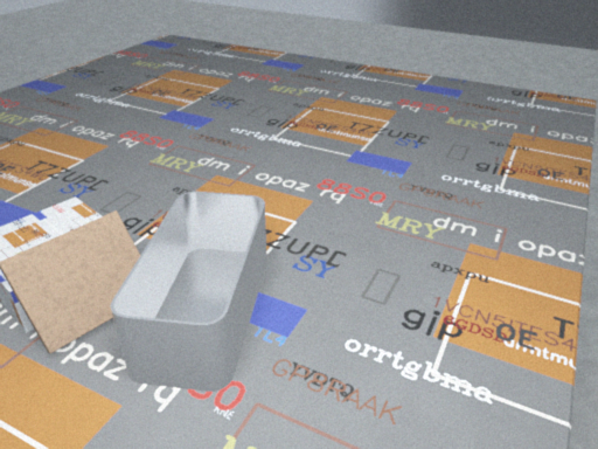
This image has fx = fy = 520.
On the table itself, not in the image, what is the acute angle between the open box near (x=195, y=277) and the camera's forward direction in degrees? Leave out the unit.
7
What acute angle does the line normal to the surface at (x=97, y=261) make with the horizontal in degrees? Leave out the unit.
38
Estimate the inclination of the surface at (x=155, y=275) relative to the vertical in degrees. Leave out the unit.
0
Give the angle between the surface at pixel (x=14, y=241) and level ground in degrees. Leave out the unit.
0
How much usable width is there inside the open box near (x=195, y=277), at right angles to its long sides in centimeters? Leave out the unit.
7.4
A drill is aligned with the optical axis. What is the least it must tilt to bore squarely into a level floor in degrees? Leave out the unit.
56
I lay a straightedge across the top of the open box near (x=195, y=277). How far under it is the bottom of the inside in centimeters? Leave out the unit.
6.3
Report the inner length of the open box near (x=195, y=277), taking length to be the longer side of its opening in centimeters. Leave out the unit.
15.7
